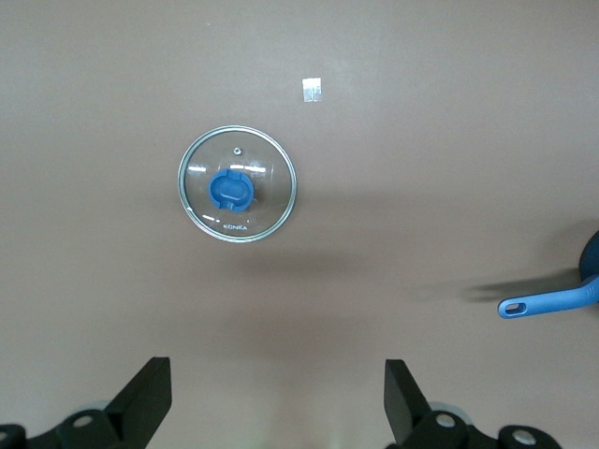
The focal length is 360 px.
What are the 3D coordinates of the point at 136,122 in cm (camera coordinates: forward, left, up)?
(51.1, 23.5, 15.1)

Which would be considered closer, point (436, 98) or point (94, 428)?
point (94, 428)

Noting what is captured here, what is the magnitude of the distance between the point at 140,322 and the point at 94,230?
0.165m

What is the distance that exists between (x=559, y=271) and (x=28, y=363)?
89.1 centimetres

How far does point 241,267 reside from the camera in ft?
1.866

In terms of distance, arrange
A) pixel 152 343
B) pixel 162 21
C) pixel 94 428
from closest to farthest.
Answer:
1. pixel 94 428
2. pixel 162 21
3. pixel 152 343

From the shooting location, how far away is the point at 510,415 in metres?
0.642

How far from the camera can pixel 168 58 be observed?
0.489 metres

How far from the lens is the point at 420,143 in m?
0.520

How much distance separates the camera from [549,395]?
2.071 ft

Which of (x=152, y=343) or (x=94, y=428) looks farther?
(x=152, y=343)

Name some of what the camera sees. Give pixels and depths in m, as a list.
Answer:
- small white tag (314, 91): 0.501 m

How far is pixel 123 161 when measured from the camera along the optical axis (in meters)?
0.525

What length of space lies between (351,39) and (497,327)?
505 mm

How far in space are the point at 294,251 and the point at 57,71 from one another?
0.415m

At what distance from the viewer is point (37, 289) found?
1.892 ft

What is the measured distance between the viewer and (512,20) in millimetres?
478

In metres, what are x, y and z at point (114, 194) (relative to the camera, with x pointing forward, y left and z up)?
(0.538, 0.280, 0.051)
